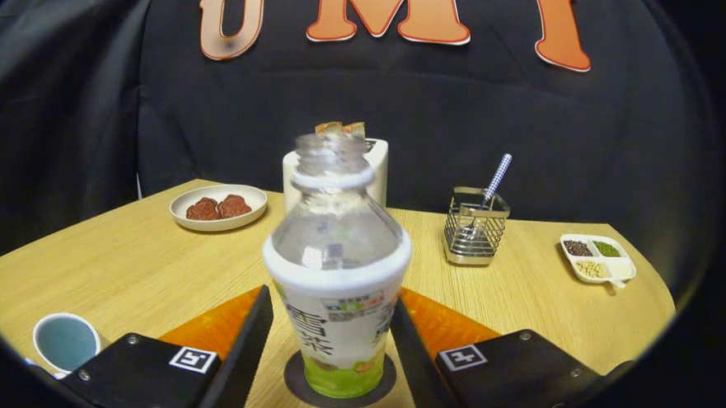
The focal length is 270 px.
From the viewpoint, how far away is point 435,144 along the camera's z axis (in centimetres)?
47.0

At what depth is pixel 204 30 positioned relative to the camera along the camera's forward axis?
0.49m

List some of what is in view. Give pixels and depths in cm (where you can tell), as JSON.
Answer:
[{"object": "cup", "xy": [65, 342]}, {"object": "coaster", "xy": [339, 403]}, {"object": "bottle", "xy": [337, 286], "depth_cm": 8.1}]

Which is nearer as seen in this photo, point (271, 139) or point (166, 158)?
point (271, 139)

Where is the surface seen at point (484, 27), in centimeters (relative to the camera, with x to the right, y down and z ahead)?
(23.6, -35.2, 35.0)

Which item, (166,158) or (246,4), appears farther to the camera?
(166,158)

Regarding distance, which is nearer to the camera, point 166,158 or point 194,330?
point 194,330

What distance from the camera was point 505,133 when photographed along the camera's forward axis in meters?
0.43

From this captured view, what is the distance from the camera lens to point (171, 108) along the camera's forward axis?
0.62m

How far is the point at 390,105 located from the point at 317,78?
15.9cm

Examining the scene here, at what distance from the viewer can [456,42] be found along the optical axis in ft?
1.23

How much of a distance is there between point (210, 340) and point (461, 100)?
19.44 inches

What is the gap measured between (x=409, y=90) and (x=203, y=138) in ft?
1.82

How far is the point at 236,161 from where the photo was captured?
0.62 meters

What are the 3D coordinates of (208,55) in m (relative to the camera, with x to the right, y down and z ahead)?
(-0.396, -0.442, 0.517)

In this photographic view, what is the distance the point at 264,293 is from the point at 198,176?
726 millimetres

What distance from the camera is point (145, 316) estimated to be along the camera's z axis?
20.7 centimetres

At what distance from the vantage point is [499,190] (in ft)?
1.56
